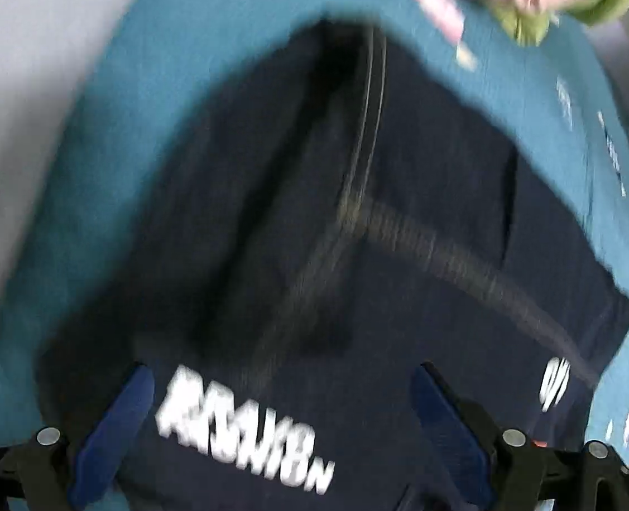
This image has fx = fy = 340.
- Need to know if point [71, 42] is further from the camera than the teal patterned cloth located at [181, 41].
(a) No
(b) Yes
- a
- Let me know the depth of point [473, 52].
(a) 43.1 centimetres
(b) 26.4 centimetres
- b
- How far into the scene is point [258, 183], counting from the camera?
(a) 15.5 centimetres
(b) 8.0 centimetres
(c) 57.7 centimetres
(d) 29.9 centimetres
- a
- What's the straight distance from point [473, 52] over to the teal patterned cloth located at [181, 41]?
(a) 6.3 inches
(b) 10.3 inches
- b
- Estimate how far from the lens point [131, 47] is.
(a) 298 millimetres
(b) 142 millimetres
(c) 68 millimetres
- b
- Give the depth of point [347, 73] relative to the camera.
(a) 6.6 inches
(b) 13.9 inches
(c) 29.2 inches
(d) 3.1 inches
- a
